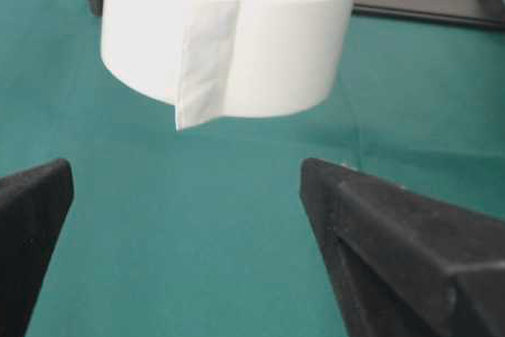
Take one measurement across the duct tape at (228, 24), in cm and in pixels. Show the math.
Actual span ≈ 10.3 cm
Opposite edges: (101, 19), (342, 41)
Span in the image = √((342 - 101)² + (41 - 19)²) = 242 px
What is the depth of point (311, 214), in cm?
15.1
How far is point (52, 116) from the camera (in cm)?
56.4
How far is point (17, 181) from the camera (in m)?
0.132
